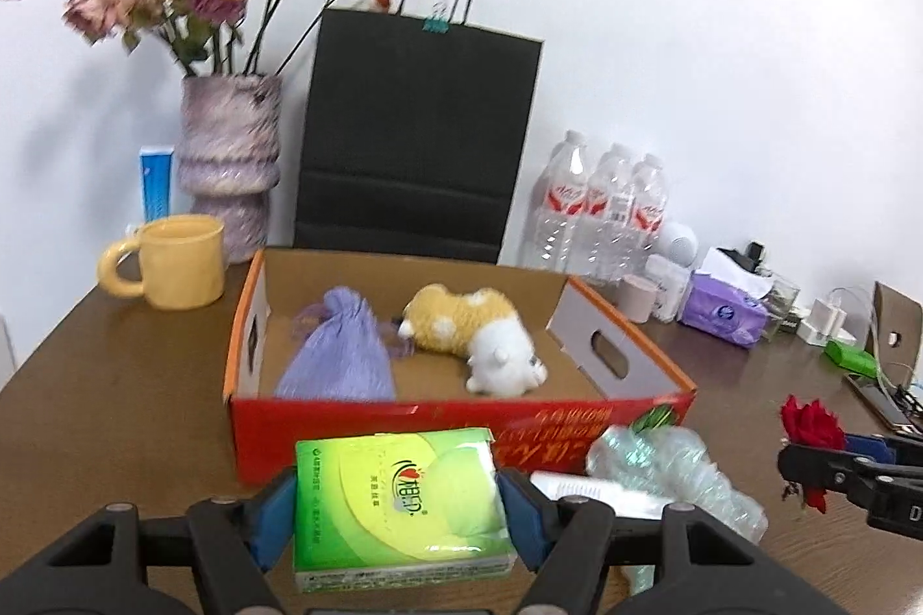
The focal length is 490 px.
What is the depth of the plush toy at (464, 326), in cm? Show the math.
True size ≈ 13.7 cm
Edge pixels: (419, 290), (539, 385)
Size in the image = √((539 − 419)² + (385 − 290)²) = 153 px
Distance = focal length × true size ÷ size in the image = 490 × 13.7 ÷ 153 = 43.9 cm
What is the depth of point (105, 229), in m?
0.64
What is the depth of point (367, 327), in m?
0.43
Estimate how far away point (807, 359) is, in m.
0.63
